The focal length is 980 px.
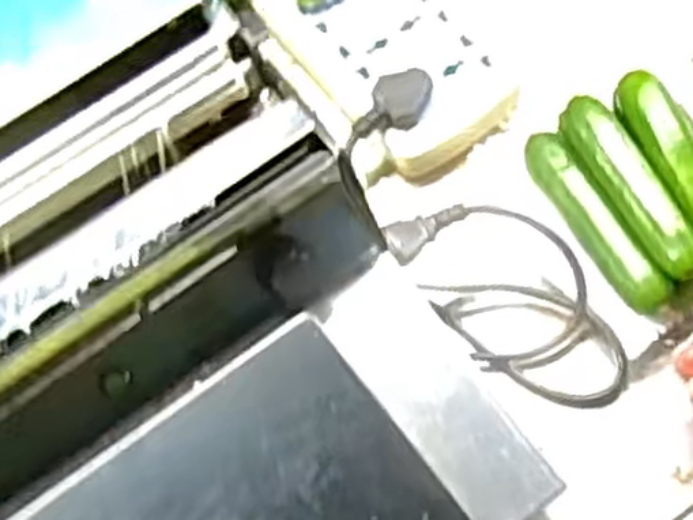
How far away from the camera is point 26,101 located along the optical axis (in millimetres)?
449

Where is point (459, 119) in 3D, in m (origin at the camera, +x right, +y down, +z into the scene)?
(0.070, -0.085, 0.596)

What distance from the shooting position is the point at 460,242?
0.591 meters

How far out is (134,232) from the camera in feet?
1.369

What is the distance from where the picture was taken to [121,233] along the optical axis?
1.372 feet

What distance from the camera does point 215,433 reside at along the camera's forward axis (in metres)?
0.435

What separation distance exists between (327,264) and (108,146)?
0.107 meters

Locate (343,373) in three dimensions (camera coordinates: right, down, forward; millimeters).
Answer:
(0, 51, 439)

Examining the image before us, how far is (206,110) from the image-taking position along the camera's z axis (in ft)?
1.456

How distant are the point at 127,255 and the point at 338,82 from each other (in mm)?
240

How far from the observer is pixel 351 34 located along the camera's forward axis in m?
0.611

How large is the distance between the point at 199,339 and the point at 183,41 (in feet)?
0.434

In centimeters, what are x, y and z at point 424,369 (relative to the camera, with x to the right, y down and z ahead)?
(3.7, 5.2, 46.0)

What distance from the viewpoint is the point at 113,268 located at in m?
0.412

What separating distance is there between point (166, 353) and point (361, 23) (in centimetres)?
26.3

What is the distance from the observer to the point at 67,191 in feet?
1.435
